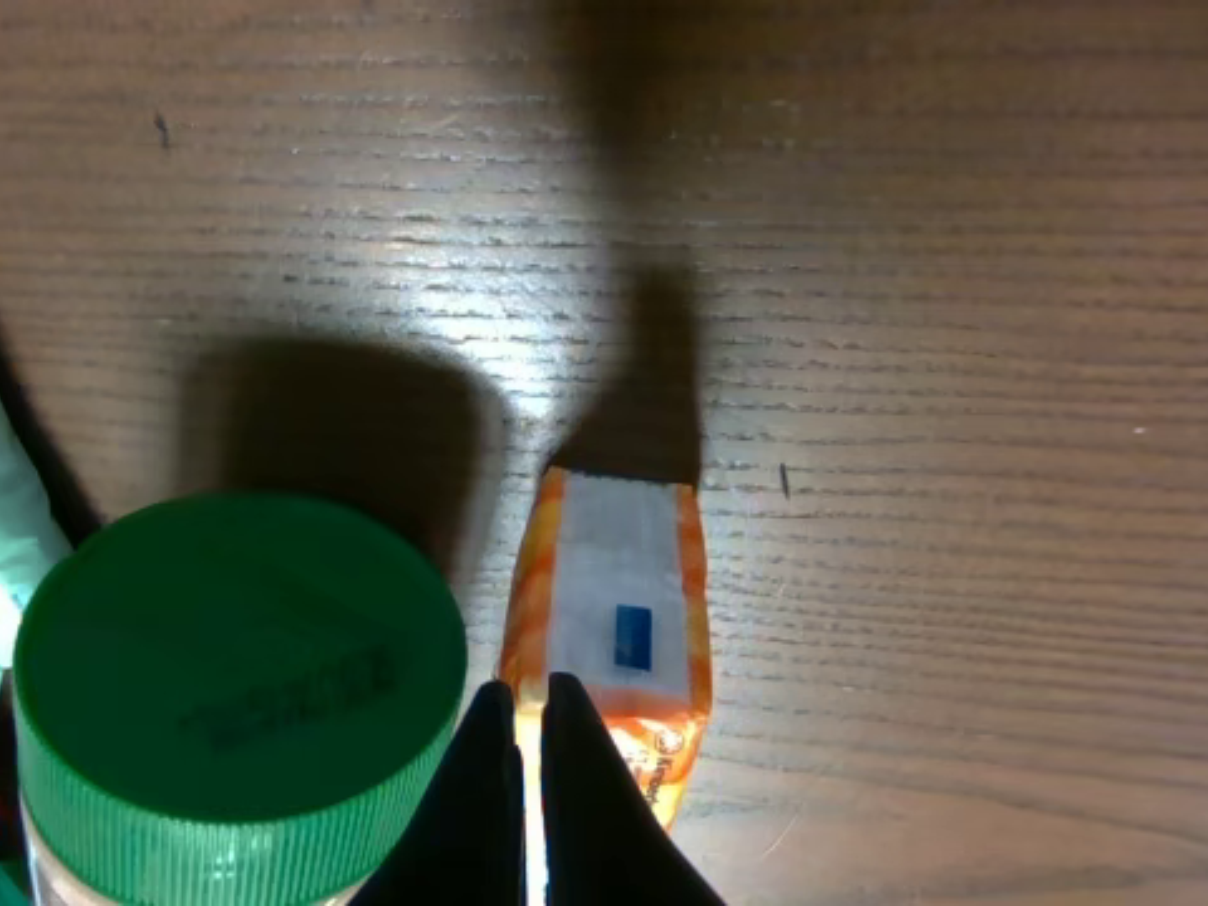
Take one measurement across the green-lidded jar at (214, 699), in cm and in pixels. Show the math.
Actual span: about 5.9 cm
Opposite edges: (16, 699), (456, 699)
Apparent span = 456 - 16 = 440 px
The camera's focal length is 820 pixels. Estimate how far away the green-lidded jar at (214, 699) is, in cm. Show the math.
Distance from the camera = focal length * actual span / apparent span = 820 * 5.9 / 440 = 11.0 cm
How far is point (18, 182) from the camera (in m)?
0.126
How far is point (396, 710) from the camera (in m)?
0.117
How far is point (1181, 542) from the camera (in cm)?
13.5
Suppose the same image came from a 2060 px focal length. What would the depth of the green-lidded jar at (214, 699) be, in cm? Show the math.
Distance from the camera = focal length * actual span / apparent span = 2060 * 5.9 / 440 = 27.6 cm
